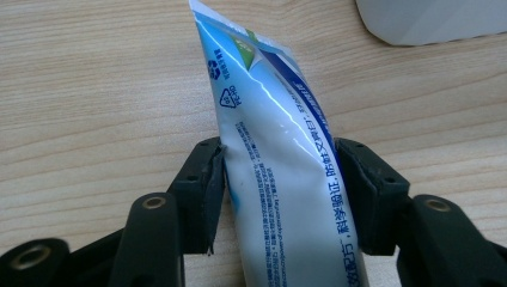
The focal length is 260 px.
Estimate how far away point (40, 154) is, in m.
0.126
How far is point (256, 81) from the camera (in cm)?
7.1
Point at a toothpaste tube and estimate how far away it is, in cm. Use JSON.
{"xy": [293, 214], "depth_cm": 8.2}
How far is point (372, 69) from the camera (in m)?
0.124
